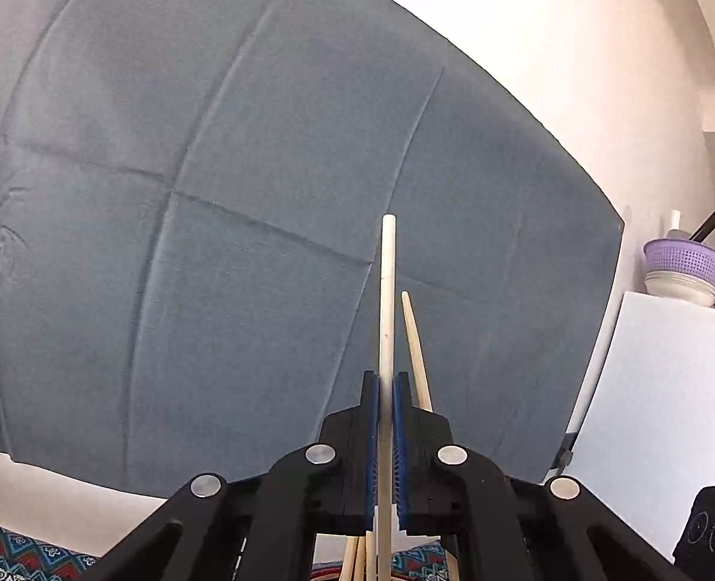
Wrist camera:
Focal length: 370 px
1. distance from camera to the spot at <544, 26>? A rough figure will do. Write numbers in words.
four hundred fifty-four millimetres
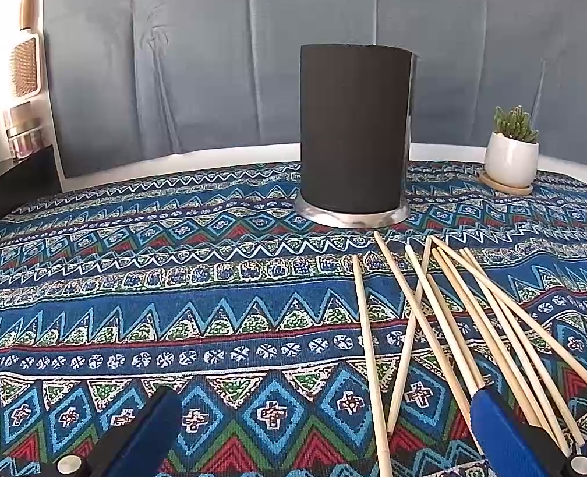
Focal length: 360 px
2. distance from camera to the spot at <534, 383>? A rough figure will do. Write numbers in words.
one hundred forty-eight millimetres
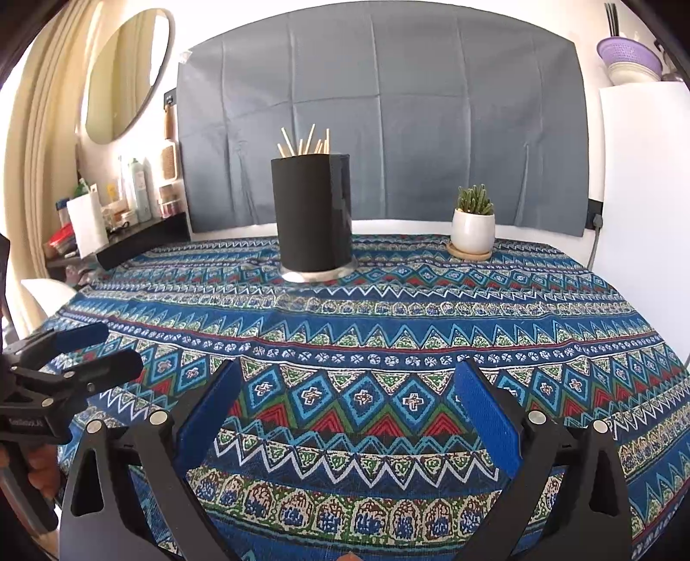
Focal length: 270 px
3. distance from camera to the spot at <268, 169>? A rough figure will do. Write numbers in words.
six hundred seven millimetres
